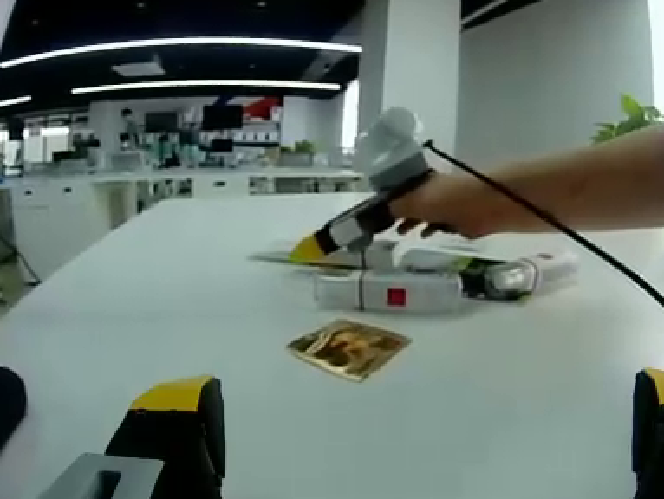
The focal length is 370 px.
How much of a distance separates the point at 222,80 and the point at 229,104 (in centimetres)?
52.6

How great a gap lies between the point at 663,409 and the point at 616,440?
0.310 ft

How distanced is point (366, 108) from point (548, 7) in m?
1.954

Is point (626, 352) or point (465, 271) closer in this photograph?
point (626, 352)

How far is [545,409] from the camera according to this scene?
15.8 cm

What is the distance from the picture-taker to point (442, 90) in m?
2.814

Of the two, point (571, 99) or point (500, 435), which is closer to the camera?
point (500, 435)

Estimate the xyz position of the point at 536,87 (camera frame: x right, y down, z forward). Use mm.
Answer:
(1774, -1450, 2658)

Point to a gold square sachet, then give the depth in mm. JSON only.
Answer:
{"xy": [347, 347], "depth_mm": 244}

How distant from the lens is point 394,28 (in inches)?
102.32

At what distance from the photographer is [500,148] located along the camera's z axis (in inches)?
128.17

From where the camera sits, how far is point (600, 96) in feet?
6.537

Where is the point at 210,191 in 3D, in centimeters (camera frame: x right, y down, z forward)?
(-82.0, -36.0, 233.0)

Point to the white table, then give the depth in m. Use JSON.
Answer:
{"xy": [512, 435], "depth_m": 0.146}

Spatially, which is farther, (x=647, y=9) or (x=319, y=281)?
(x=647, y=9)

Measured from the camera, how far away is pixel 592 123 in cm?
211.9

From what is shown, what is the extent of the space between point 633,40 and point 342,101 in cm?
409.2

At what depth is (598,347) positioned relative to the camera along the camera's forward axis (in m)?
0.204

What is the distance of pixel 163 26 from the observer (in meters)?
3.792
